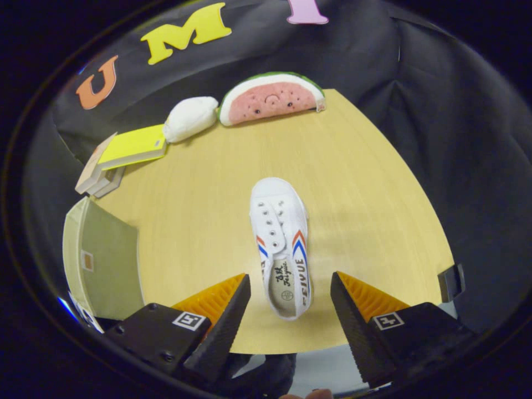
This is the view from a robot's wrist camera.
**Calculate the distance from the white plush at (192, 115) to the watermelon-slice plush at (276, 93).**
0.24 m

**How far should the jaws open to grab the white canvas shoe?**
0.06 m

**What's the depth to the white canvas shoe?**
0.25 m

